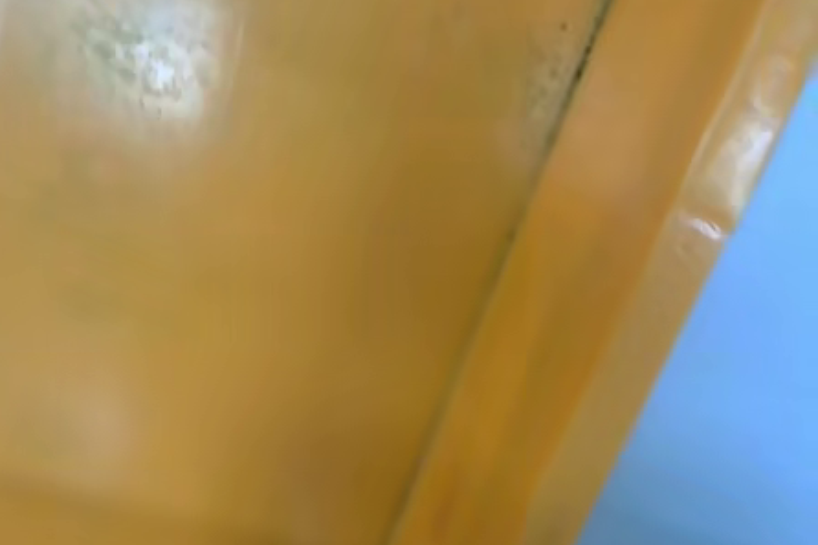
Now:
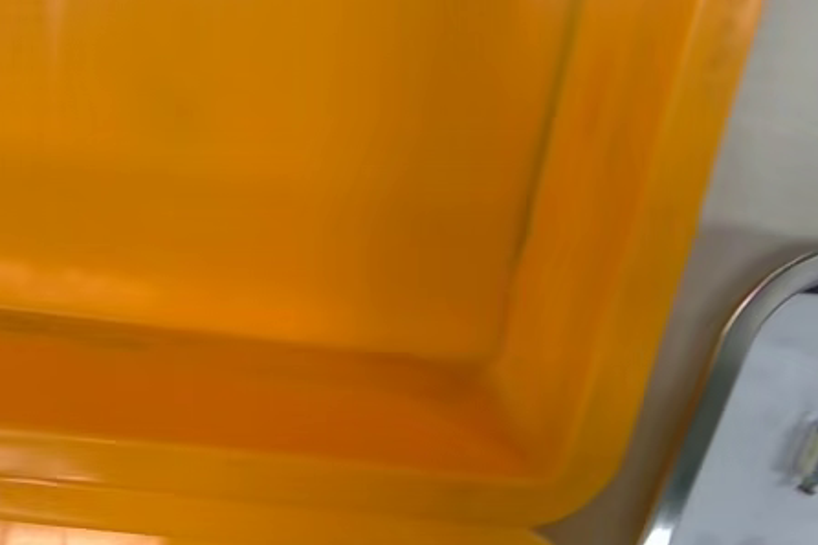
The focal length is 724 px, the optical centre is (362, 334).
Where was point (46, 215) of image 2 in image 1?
out of view
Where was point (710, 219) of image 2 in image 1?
out of view
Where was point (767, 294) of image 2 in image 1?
out of view
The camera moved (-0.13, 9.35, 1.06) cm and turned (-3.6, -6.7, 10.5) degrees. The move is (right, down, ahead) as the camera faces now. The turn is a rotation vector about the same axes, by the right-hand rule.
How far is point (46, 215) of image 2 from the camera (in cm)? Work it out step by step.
Match in image 1: out of view, so can't triangulate
Estimated depth ≈ 22.7 cm
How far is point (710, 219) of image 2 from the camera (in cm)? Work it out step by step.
Match in image 1: out of view, so can't triangulate
Estimated depth ≈ 24.3 cm
